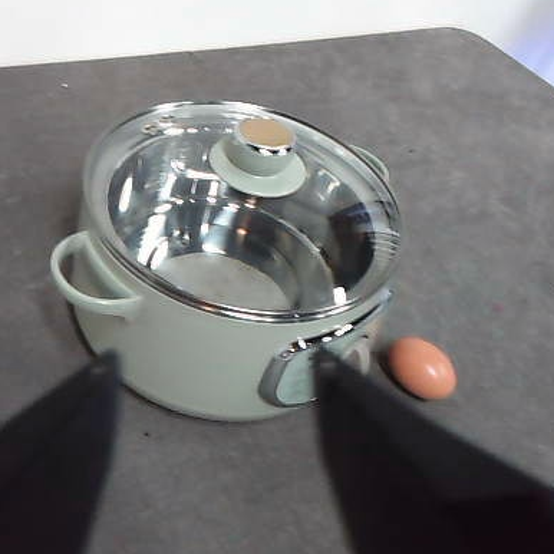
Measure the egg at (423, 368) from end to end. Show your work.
Actual size: about 5.0 cm
Edge pixels: (389, 368), (454, 368)
Size in the image = 454 - 389 = 65 px
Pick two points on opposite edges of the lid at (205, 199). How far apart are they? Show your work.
Actual size: about 23.2 cm
Edge pixels: (86, 162), (394, 259)
Size in the image = sqrt((394 - 86)^2 + (259 - 162)^2) = 323 px
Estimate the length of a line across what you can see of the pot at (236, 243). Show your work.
Actual size: about 21.3 cm
Edge pixels: (81, 212), (382, 312)
Size in the image = sqrt((382 - 81)^2 + (312 - 212)^2) = 317 px
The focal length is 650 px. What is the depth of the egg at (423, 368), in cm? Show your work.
Depth = focal length * actual size / size in the image = 650 * 5.0 / 65 = 50.0 cm
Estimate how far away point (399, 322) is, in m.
0.60
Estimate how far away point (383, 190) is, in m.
0.52
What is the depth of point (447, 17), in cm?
117.4
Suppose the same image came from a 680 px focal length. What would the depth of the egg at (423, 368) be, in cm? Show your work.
Depth = focal length * actual size / size in the image = 680 * 5.0 / 65 = 52.3 cm
